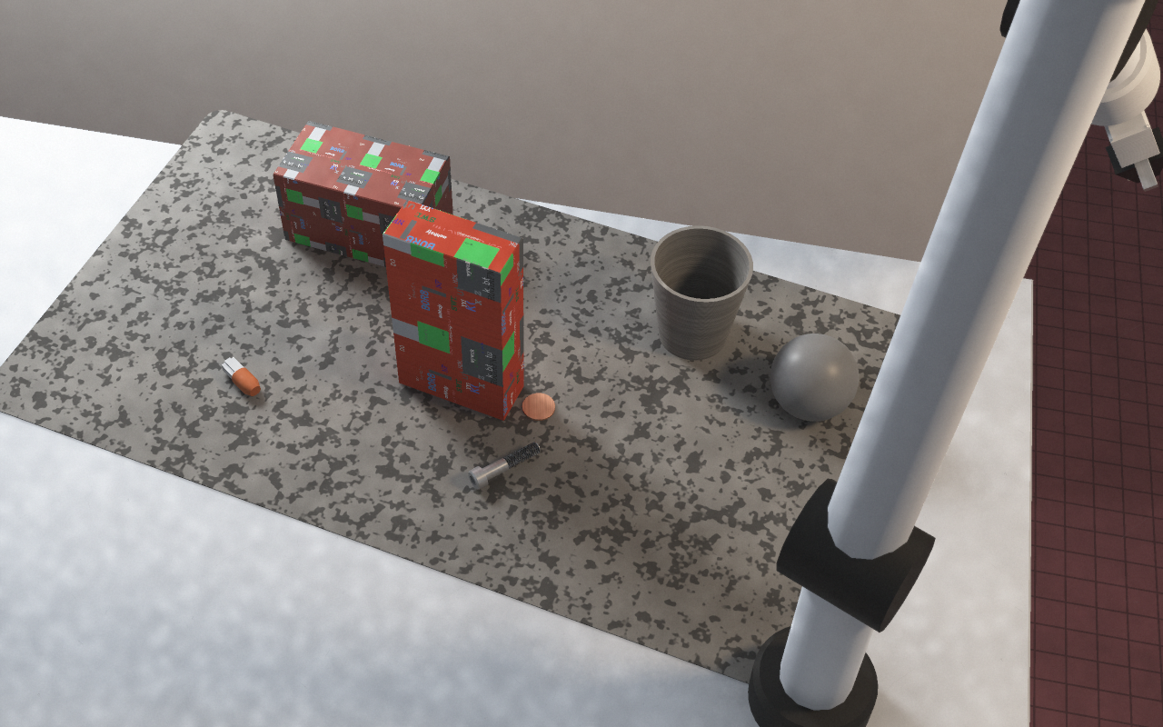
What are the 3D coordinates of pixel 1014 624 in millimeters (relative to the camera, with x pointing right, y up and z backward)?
(303, -183, -1055)

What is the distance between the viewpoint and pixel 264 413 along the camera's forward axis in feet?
3.774

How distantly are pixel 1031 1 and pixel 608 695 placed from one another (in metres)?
0.562

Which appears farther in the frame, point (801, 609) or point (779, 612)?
point (779, 612)

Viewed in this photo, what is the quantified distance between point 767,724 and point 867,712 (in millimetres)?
65

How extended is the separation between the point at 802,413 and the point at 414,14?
2.344ft

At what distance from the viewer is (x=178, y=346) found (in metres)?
1.189

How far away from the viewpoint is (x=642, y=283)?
4.081 feet

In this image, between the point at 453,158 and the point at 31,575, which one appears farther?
the point at 453,158

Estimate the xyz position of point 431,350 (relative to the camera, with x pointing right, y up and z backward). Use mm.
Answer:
(-112, 10, -1121)

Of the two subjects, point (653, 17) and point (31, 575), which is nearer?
point (31, 575)

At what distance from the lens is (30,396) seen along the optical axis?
1.155 metres

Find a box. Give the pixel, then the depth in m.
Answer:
(456,308), 1.069 m

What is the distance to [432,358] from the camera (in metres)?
1.128

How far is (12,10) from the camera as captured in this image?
171.2 centimetres

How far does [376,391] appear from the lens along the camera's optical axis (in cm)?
116.7

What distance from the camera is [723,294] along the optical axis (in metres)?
1.198

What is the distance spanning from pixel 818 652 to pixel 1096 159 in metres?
1.848

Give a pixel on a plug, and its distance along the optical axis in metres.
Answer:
(241,377), 1.155 metres
